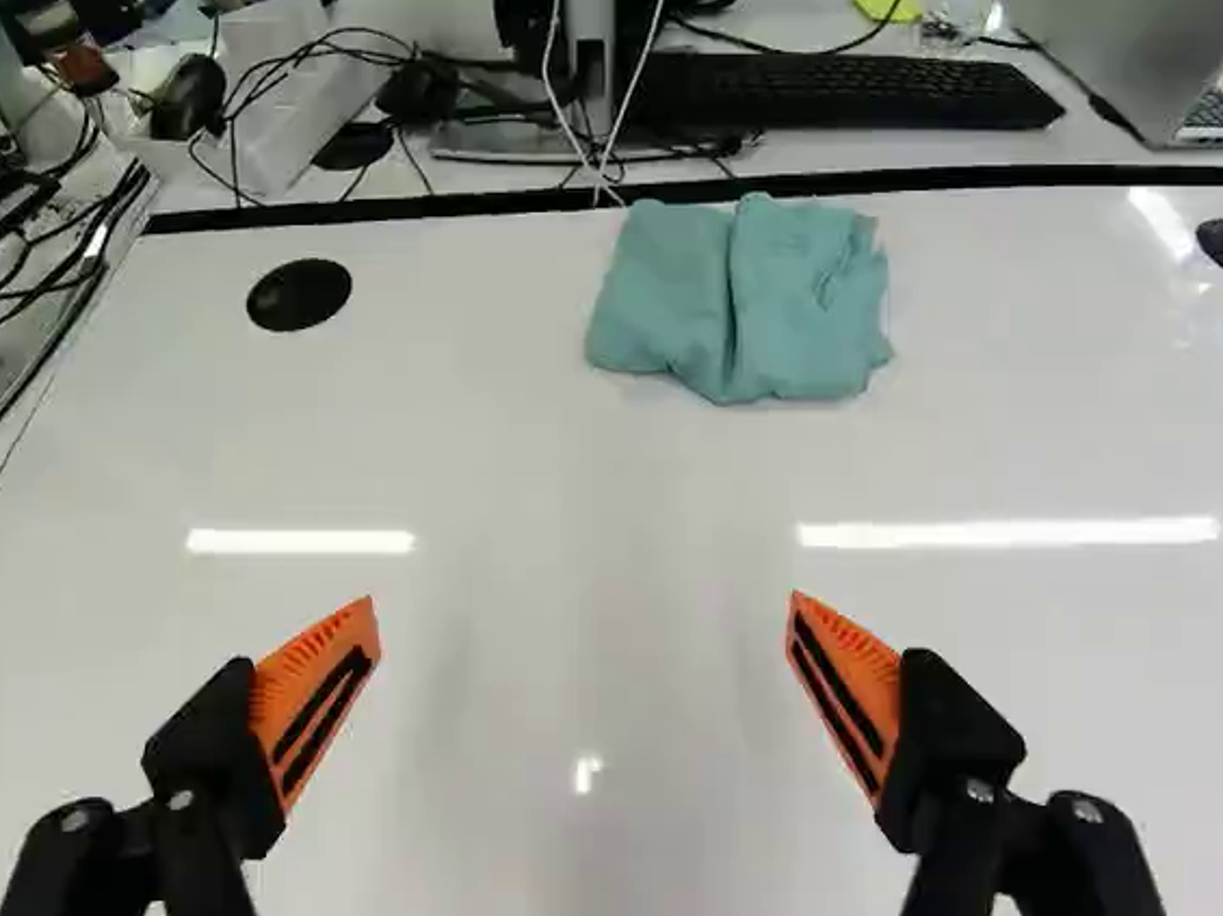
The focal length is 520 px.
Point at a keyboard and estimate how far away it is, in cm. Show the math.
Location: (687, 92)
Opposite edges: (637, 93), (1044, 93)
Size in the image = 1044 - 637 = 407 px
Physical size ~ 41.0 cm
Distance from the camera = focal length * physical size / size in the image = 520 * 41.0 / 407 = 52.4 cm
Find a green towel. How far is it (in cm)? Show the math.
Location: (756, 302)
Opposite edges: (596, 306), (884, 293)
Size in the image = sqrt((884 - 596)**2 + (306 - 293)**2) = 288 px
Physical size ~ 22.3 cm
Distance from the camera = focal length * physical size / size in the image = 520 * 22.3 / 288 = 40.3 cm
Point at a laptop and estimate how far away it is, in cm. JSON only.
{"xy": [1111, 20], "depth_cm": 48.9}
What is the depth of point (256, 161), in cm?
47.4
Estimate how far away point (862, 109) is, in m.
0.50
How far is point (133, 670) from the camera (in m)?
0.29
